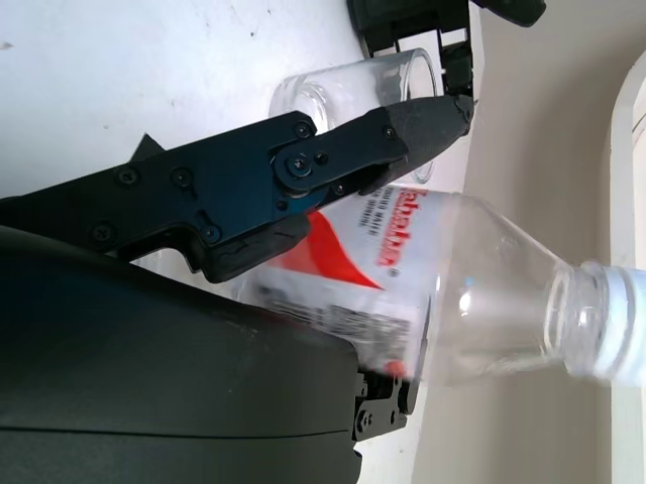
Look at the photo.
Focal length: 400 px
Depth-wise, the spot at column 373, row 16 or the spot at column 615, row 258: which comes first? the spot at column 373, row 16
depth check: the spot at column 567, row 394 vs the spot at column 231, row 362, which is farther the spot at column 567, row 394
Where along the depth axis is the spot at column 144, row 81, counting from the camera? approx. 16.6 centimeters
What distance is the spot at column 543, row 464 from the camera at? approx. 58.3 centimeters
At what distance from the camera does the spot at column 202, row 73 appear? approx. 19.3 centimeters
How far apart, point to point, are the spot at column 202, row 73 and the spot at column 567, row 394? approx. 67.4 centimeters
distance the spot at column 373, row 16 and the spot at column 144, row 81 approx. 21.5 centimeters
